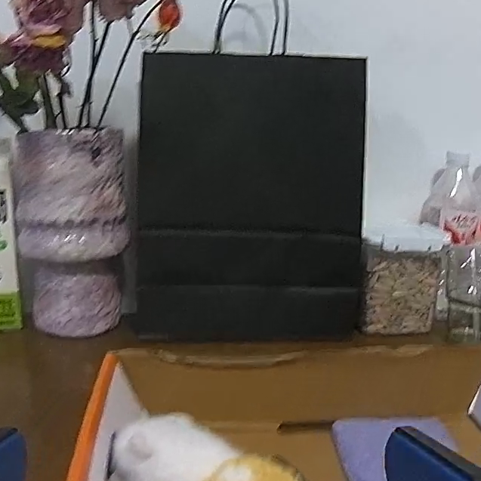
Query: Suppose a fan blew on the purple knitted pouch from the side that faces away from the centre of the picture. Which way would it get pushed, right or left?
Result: left
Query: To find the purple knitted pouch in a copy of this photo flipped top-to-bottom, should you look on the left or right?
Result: right
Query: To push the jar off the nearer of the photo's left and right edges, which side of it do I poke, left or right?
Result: left
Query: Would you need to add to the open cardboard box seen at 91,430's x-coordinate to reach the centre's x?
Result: yes
